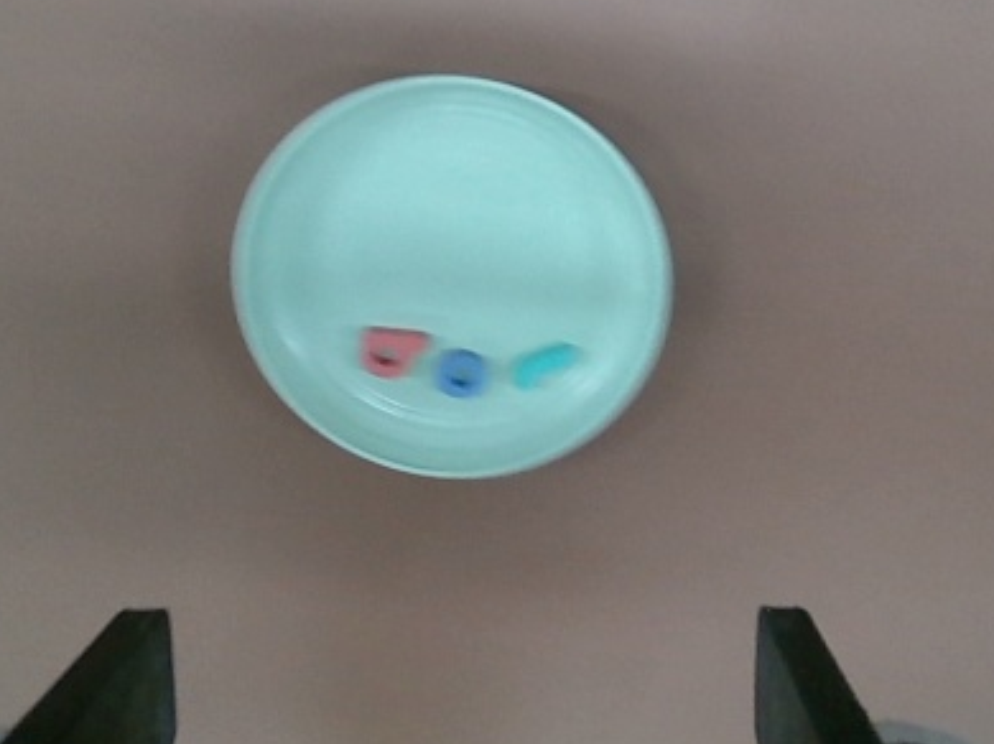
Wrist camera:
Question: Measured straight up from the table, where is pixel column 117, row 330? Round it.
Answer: approximately 0 centimeters

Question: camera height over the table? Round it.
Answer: approximately 45 centimeters

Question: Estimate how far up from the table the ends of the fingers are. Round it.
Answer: approximately 31 centimeters

